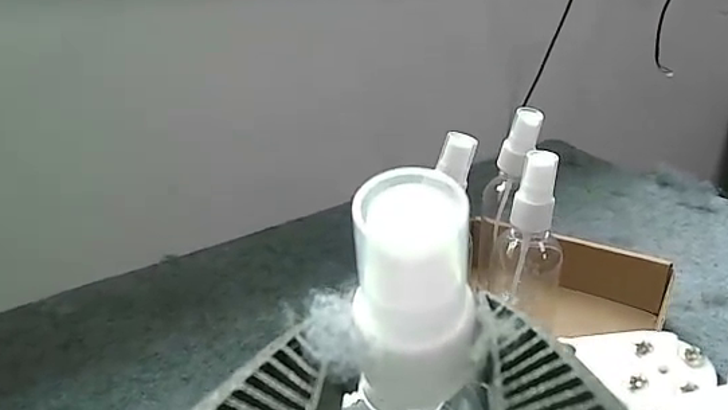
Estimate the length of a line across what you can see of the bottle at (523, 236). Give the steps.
Actual size ≈ 3.2 cm
Opposite edges: (501, 234), (557, 241)
Size in pixels = √((557 - 501)² + (241 - 234)²) = 56 px
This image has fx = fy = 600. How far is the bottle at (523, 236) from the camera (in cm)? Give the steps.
Depth = focal length × actual size / size in pixels = 600 × 3.2 / 56 = 34.3 cm
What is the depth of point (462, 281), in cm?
11.2
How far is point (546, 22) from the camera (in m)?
0.72
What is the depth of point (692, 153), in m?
1.11
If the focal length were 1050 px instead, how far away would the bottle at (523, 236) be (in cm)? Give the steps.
Depth = focal length × actual size / size in pixels = 1050 × 3.2 / 56 = 60.0 cm
